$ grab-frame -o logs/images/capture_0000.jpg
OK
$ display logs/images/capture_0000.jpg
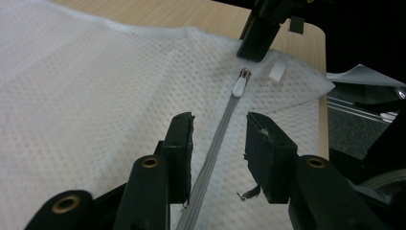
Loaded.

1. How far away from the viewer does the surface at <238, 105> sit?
20.9 cm
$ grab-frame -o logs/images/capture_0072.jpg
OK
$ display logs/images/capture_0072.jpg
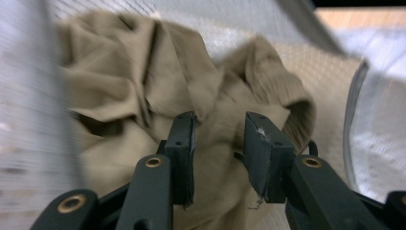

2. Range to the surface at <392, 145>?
17.8 cm
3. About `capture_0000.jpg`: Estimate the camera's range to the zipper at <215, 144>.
18.5 cm
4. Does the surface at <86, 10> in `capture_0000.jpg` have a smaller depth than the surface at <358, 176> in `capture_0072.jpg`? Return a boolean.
false
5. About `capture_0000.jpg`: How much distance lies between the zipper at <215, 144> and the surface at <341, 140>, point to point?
128.7 cm
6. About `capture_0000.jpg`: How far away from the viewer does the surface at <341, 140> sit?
119.5 cm
